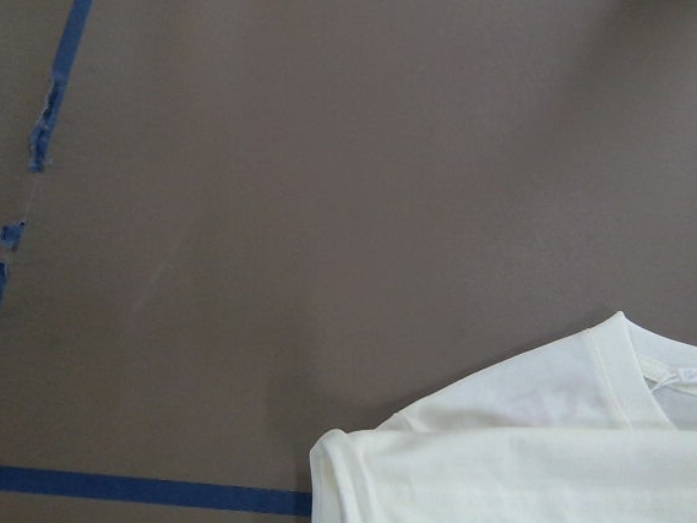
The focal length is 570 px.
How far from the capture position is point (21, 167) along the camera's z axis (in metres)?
0.289

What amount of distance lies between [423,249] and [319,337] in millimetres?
73

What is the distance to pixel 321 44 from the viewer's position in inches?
13.31

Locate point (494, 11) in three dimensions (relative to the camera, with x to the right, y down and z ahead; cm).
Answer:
(9.3, -15.9, 36.4)

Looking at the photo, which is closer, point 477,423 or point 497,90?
point 477,423

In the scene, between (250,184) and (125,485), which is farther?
(250,184)

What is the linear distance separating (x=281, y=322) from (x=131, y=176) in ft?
0.355

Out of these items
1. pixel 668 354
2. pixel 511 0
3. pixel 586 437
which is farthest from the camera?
pixel 511 0

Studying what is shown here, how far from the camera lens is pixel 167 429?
25.6 centimetres

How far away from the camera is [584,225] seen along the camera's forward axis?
1.048ft

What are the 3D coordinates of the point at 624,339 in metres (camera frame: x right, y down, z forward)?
(0.145, 0.041, 0.296)

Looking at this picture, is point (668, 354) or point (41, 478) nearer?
point (41, 478)

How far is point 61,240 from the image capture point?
0.916 ft

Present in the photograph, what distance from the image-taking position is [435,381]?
10.99 inches

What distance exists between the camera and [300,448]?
0.854 ft

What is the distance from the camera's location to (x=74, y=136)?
0.299 metres

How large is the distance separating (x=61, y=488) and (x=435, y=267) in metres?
0.201

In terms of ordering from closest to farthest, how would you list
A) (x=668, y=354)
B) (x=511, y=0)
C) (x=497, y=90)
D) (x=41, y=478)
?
(x=41, y=478), (x=668, y=354), (x=497, y=90), (x=511, y=0)

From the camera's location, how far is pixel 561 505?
261mm

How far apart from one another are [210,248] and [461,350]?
137 millimetres

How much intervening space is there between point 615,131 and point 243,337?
25.2 cm

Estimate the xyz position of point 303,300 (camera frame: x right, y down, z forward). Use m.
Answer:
(-0.023, 0.020, 0.284)

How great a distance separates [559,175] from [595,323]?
0.289 ft
